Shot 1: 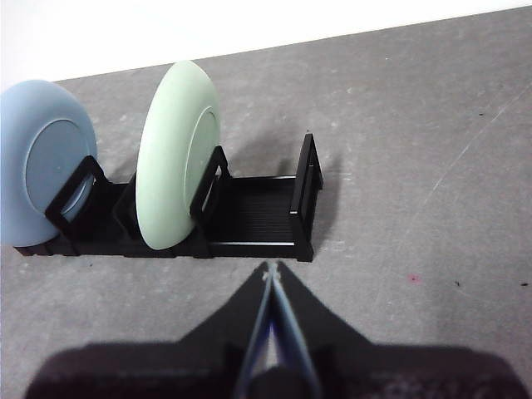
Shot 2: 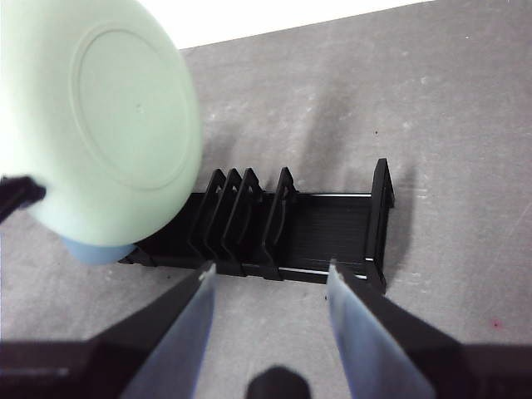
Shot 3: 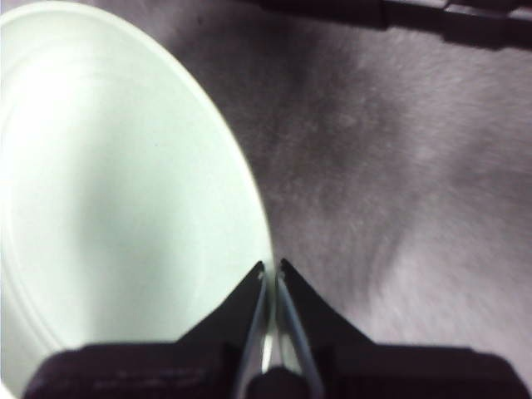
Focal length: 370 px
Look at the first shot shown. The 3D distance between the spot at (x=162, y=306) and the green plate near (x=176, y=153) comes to 7 inches.
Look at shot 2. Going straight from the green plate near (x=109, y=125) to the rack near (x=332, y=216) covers 11 inches.
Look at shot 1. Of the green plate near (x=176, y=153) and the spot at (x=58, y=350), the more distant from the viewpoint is the spot at (x=58, y=350).
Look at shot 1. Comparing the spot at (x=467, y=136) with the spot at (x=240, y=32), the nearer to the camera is the spot at (x=467, y=136).
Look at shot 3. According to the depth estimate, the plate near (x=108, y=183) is 8 inches from the camera.
